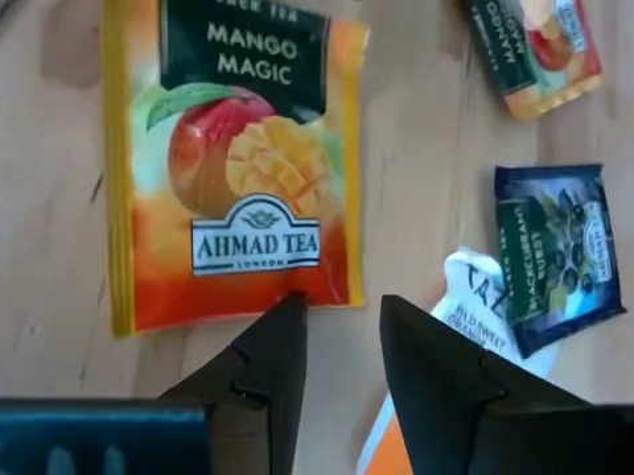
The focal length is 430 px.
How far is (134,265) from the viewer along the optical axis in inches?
3.48

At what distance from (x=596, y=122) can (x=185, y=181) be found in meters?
0.184

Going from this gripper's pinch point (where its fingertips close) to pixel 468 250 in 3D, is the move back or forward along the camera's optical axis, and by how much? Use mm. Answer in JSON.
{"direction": "forward", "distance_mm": 31}

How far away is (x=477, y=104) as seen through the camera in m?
0.150

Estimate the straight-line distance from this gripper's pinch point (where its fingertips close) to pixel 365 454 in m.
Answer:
0.039

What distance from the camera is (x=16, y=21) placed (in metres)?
0.083

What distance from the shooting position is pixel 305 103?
0.364ft

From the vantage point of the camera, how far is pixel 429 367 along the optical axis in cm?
7.6

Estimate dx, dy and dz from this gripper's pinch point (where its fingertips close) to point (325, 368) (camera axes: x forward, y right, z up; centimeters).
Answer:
(0.2, -0.7, -1.4)

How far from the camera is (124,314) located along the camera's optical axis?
0.288 feet

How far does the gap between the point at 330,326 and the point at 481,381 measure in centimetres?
5.4

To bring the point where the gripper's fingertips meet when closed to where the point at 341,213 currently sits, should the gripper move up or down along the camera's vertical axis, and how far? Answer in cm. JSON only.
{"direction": "up", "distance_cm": 2.7}

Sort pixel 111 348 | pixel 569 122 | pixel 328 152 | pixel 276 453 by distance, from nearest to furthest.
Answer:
pixel 276 453 → pixel 111 348 → pixel 328 152 → pixel 569 122

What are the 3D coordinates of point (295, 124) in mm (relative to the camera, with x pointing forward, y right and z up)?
(109, -6, 29)

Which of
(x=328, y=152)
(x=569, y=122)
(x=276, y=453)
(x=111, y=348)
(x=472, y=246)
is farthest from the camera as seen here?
(x=569, y=122)

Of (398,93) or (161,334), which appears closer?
(161,334)

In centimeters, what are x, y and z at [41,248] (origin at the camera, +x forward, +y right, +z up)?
(8.2, -5.4, -0.2)

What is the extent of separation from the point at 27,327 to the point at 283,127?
2.77 inches

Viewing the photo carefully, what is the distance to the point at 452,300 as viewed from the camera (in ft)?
0.438

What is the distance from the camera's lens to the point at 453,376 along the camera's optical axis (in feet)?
0.220

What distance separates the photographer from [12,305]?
0.079 m

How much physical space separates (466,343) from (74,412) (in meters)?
0.065

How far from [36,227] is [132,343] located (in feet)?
0.098

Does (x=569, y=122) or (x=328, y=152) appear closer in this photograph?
(x=328, y=152)

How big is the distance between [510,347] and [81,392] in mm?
127

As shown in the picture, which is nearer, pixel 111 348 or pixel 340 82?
pixel 111 348

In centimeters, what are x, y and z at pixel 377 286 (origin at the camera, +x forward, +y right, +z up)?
(12.2, 1.7, -1.4)
